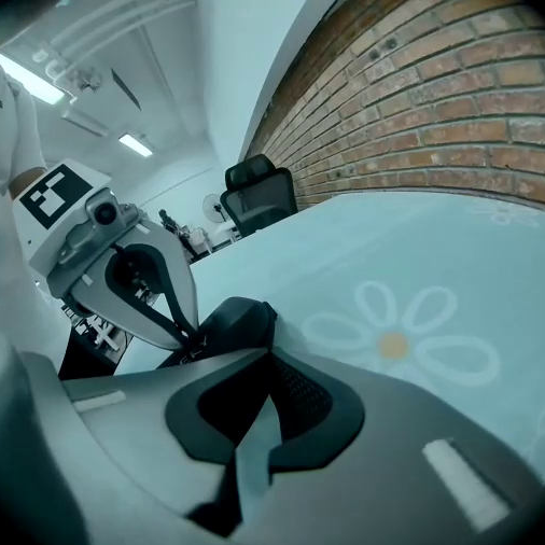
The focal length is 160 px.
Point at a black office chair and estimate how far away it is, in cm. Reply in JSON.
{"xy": [261, 186], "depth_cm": 101.7}
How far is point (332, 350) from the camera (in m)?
0.122
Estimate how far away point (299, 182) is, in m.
1.055
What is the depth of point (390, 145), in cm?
38.3
